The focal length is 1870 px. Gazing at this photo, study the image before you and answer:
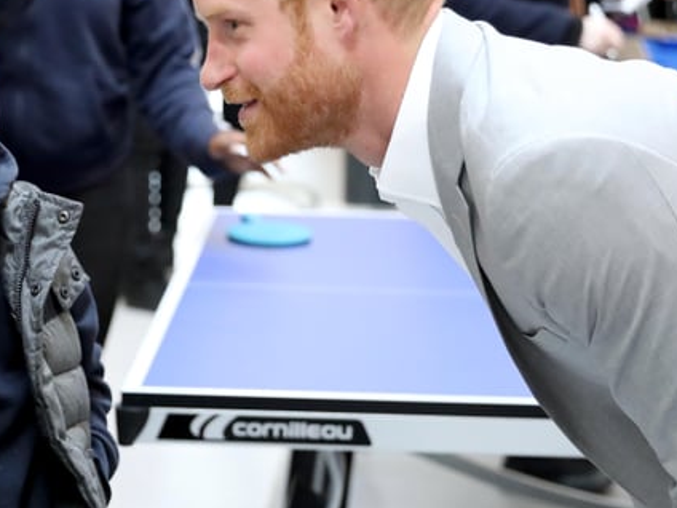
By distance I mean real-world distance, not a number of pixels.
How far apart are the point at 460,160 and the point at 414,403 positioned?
96 centimetres

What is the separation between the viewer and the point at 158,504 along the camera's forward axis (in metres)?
4.43

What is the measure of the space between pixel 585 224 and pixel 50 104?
6.92ft

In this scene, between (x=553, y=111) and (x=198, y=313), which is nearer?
(x=553, y=111)

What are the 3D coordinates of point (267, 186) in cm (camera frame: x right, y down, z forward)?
(-26, -25, 696)

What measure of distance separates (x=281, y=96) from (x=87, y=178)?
194 centimetres

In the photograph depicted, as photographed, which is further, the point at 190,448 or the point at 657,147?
the point at 190,448

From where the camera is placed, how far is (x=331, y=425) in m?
2.50

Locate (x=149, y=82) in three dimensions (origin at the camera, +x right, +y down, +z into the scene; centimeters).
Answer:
(-36, -33, 358)

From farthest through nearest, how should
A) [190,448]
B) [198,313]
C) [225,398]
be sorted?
[190,448] > [198,313] > [225,398]

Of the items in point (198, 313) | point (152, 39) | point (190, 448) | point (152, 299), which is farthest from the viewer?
point (152, 299)

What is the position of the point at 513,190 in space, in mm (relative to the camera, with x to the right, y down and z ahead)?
(142, -51, 1511)

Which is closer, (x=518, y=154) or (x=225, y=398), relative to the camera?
(x=518, y=154)

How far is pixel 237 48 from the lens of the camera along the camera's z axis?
5.45 feet

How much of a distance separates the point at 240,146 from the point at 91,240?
1.80ft

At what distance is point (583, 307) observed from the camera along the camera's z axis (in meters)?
1.52

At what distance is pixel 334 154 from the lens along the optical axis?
800 cm

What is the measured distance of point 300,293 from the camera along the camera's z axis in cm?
311

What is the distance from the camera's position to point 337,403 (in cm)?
249

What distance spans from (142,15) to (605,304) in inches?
87.0

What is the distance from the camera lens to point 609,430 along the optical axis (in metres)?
1.73

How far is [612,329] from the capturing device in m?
1.52

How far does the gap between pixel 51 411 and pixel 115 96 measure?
5.59 ft
